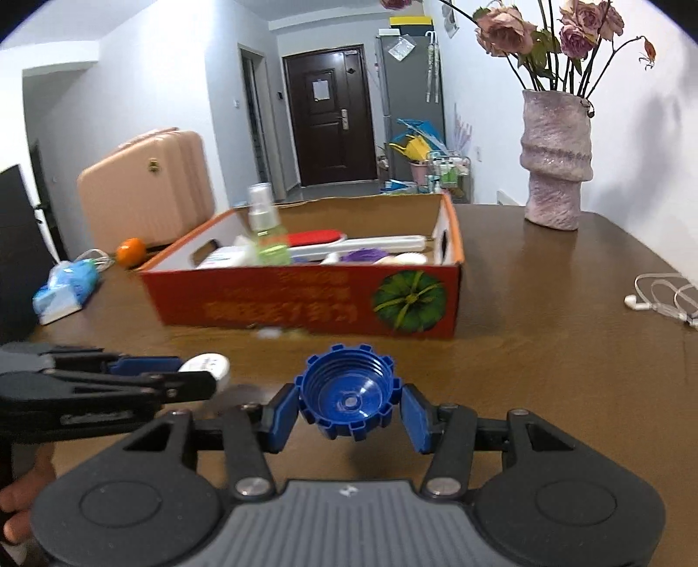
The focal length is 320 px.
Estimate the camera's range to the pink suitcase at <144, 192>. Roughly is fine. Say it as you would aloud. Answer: Fifty-three centimetres
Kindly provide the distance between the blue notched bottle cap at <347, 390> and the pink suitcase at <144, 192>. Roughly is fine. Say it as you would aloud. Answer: Sixty-three centimetres
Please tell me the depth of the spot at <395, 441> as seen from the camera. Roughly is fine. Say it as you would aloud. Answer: Twenty centimetres
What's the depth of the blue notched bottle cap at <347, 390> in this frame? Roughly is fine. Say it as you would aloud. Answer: Fifteen centimetres
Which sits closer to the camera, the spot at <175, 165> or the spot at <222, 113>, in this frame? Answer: The spot at <175, 165>
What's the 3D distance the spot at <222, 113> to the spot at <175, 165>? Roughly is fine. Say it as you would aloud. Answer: Two hundred sixty-eight centimetres
